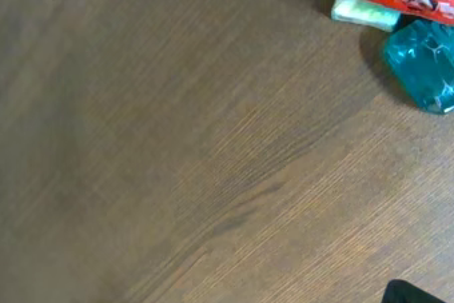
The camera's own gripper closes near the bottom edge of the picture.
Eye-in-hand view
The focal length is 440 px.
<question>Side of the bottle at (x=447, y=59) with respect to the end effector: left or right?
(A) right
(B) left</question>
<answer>A</answer>
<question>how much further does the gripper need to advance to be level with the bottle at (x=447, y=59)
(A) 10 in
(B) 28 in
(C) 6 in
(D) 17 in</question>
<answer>A</answer>
